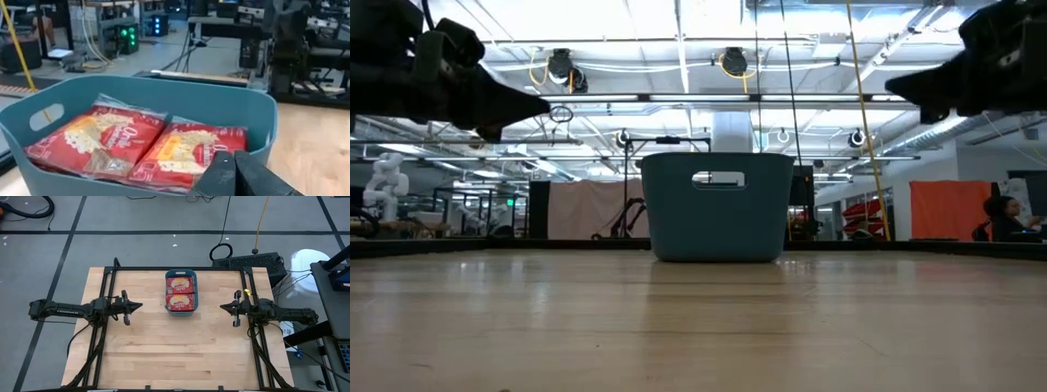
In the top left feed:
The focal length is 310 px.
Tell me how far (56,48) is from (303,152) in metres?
5.06

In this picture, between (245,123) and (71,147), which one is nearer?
(71,147)

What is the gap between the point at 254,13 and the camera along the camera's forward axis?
0.54 m

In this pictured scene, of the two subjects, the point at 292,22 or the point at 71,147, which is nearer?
the point at 71,147

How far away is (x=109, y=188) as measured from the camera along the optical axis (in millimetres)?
269

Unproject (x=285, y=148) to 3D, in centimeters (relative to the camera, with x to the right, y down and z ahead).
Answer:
(18.2, 8.3, 48.2)

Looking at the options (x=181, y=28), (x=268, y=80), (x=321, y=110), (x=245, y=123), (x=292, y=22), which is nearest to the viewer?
(x=245, y=123)

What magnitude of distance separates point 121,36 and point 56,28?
0.98 meters

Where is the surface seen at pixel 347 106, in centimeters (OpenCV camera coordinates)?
(38.8, 1.9, 64.8)

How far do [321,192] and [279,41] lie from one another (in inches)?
14.57

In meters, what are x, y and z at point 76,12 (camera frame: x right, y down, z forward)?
(-1.459, -1.279, 4.859)

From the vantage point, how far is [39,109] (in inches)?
14.43

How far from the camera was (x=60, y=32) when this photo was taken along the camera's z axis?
5103 mm

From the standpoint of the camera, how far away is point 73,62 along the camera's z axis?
4641mm

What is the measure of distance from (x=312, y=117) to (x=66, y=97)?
468 mm

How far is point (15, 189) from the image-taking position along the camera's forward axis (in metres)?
0.39

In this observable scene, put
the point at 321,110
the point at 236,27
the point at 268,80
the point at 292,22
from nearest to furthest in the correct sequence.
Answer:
the point at 292,22
the point at 321,110
the point at 268,80
the point at 236,27

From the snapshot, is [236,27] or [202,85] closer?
[202,85]

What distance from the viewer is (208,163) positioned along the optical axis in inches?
11.59

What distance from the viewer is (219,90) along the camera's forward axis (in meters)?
0.40

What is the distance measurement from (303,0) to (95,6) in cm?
474.3

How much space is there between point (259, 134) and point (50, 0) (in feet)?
15.89

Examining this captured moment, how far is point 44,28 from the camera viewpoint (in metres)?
4.64
